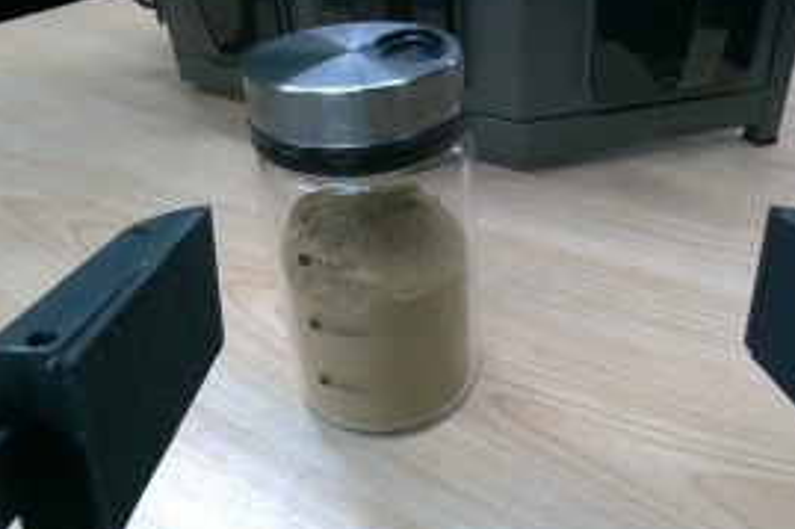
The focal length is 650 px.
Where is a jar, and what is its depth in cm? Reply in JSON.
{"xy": [362, 140], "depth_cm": 15.2}
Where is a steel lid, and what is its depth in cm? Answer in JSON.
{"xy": [353, 84], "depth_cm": 14.9}
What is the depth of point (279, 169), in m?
0.162
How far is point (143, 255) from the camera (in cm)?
8.2
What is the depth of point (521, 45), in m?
0.292
